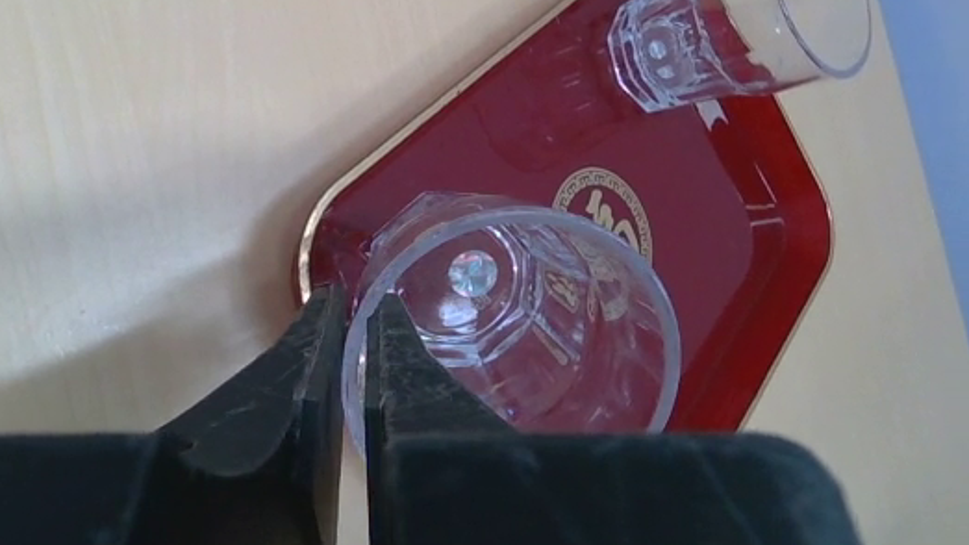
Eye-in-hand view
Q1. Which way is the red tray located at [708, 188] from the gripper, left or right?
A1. Right

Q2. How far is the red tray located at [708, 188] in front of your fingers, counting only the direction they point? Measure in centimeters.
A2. 12.2 centimeters

